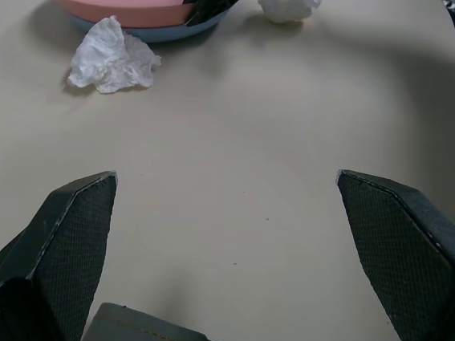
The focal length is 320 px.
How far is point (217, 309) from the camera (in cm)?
15.2
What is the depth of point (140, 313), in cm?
14.6
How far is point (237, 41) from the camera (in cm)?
32.0
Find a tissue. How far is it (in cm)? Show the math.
Pixel: (111, 60)
Edge pixels: (82, 41), (133, 85)
Size in the image = √((133 − 82)² + (85 − 41)²) = 67 px
Actual size ≈ 5.5 cm
Depth = focal length × actual size ÷ size in the image = 320 × 5.5 ÷ 67 = 26.3 cm
